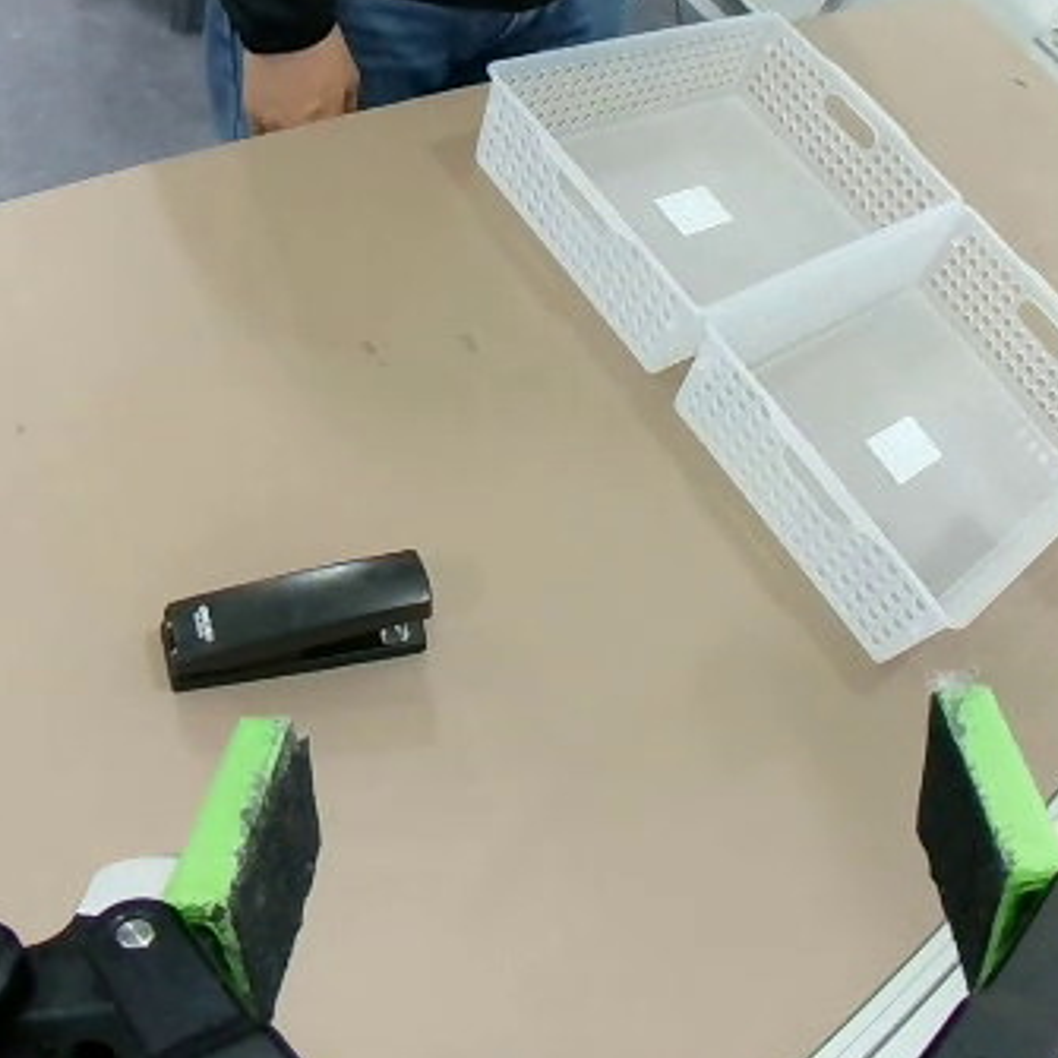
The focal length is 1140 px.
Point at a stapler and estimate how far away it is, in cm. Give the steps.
Position in the image: (298, 614)
Edges: (161, 643), (429, 599)
Size in the image = √((429 − 161)² + (643 − 599)²) = 272 px
Real size ≈ 11.6 cm
Distance = focal length × real size ÷ size in the image = 1140 × 11.6 ÷ 272 = 48.6 cm
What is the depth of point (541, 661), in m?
0.542
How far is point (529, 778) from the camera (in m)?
0.505
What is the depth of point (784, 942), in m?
0.498
